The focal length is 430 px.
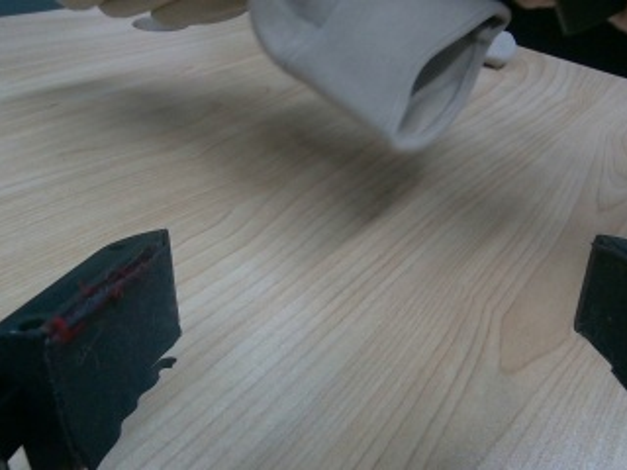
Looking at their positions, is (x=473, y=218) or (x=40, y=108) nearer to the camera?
(x=473, y=218)

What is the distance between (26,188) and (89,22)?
262mm

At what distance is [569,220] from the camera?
0.21m

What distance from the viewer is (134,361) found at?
7.3 centimetres

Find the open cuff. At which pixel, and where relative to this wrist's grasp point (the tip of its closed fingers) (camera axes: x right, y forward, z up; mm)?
(432, 89), offset (34, 63, 69)

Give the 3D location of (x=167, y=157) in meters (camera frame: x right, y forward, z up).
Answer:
(-0.077, 0.230, 0.041)

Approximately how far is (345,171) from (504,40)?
0.26 m

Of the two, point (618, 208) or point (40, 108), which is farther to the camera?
point (40, 108)

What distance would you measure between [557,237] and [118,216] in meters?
0.20

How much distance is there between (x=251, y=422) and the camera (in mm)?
125

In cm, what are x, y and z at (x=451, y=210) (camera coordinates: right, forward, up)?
(6.9, 20.7, 1.2)

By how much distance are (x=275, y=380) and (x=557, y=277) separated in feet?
0.41

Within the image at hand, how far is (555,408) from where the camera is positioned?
0.13 metres

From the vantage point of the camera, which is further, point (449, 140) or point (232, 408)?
point (449, 140)

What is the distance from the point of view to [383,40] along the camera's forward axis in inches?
6.23

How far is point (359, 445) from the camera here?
121 millimetres

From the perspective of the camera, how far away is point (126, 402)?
7.1 cm

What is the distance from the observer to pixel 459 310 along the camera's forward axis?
159 mm
